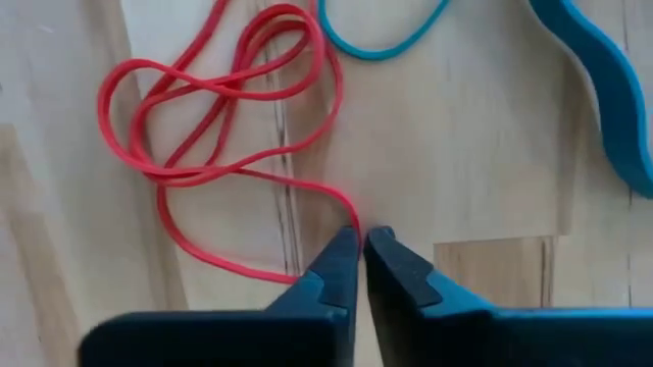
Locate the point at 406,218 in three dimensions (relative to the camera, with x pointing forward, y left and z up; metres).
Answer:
(0.103, -0.023, -0.011)

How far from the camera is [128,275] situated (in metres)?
0.112

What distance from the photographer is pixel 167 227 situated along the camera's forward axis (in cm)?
10.6

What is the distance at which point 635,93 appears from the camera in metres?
0.083

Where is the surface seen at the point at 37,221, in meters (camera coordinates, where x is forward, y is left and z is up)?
(0.108, 0.098, -0.013)

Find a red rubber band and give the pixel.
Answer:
(205,134)

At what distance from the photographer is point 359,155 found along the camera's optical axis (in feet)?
0.324

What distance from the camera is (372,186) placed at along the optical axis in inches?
3.97

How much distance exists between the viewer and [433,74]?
0.092 m

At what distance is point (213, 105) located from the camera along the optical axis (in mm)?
96

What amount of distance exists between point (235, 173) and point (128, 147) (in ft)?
0.110

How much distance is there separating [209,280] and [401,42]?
9.6 centimetres

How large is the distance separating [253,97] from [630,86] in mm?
99

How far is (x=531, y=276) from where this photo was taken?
0.350ft

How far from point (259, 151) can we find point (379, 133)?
3.6cm
